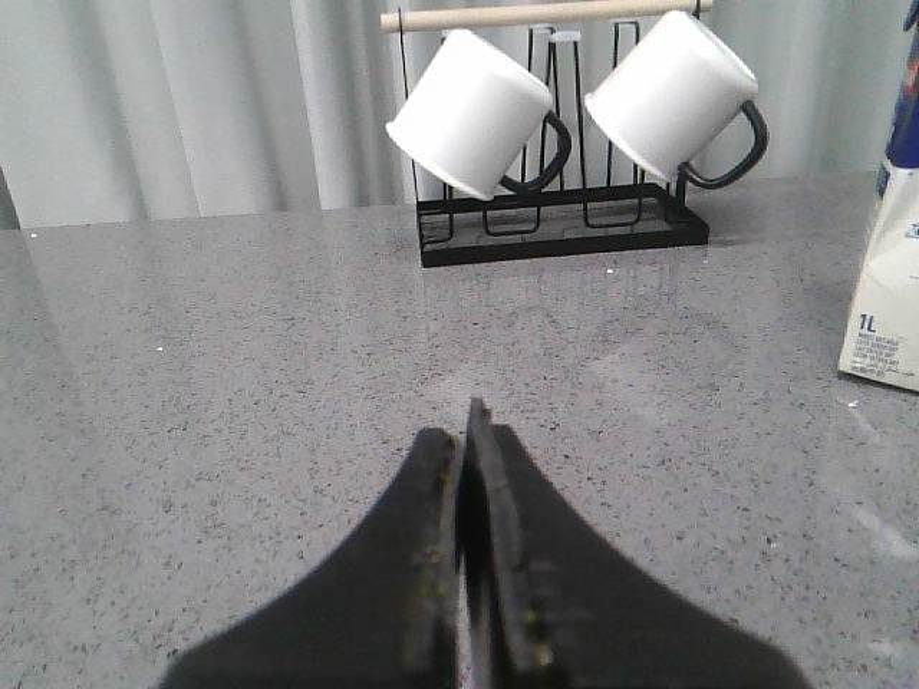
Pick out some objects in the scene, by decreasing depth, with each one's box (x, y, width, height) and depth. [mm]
black dish rack: [412, 20, 297, 247], 608 mm
white mug: [584, 10, 184, 178], 480 mm
white mug: [386, 30, 184, 171], 471 mm

